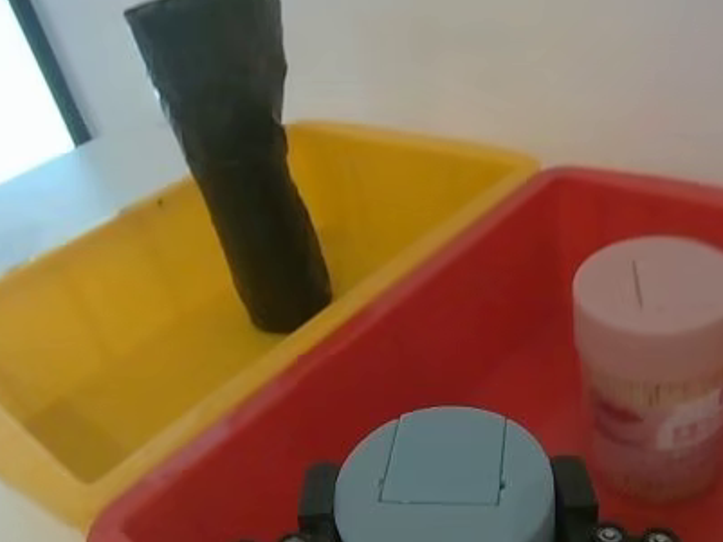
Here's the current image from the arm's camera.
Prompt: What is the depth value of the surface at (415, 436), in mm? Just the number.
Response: 169

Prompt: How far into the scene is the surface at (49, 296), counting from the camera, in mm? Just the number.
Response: 350

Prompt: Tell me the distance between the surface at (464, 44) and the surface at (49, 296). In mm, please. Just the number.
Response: 264

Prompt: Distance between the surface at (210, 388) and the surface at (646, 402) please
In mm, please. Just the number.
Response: 210

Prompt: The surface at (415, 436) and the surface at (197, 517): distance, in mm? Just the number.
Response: 81

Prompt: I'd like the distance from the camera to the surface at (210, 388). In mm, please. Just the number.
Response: 344

